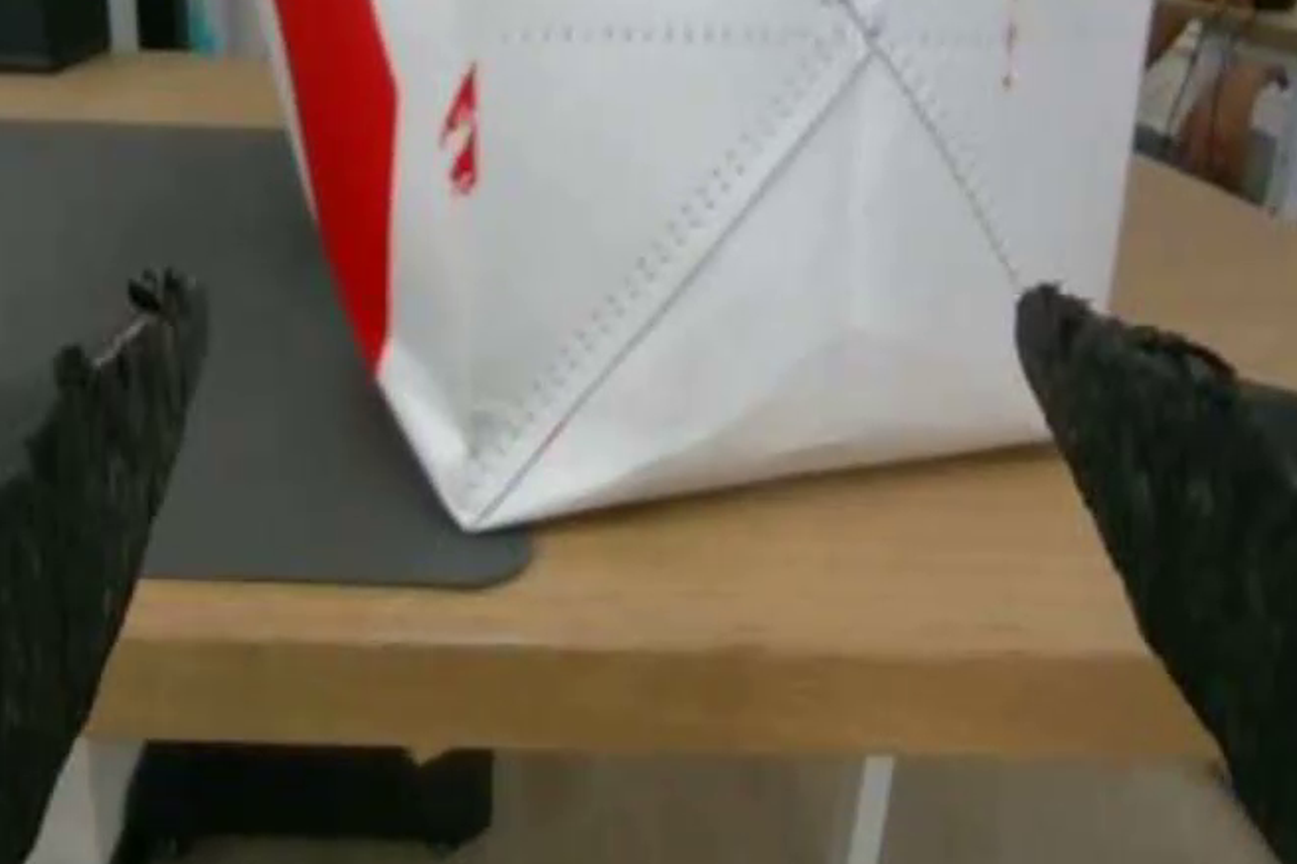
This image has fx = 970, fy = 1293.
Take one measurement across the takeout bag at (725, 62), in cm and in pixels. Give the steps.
Physical size: about 23.1 cm
Opposite edges: (273, 62), (1139, 62)
Size in pixels = 1139 - 273 = 866 px
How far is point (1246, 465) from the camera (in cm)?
8.7
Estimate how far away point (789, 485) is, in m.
0.262
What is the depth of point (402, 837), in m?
1.209
